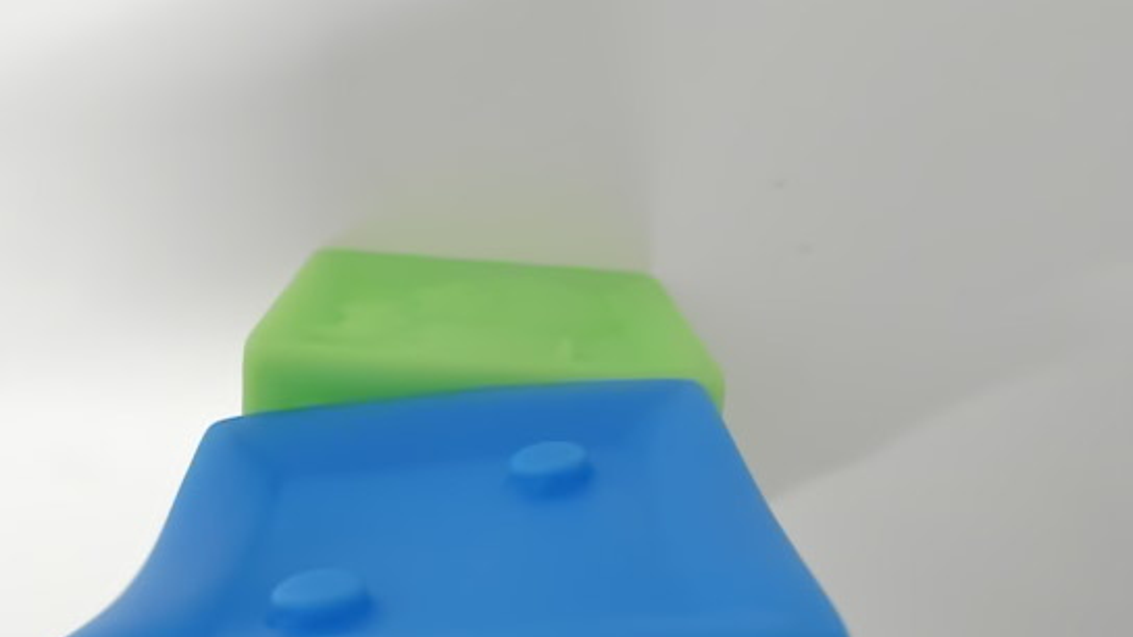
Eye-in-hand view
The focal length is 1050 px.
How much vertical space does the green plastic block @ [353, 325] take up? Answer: approximately 52 mm
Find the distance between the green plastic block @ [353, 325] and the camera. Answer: approximately 124 mm
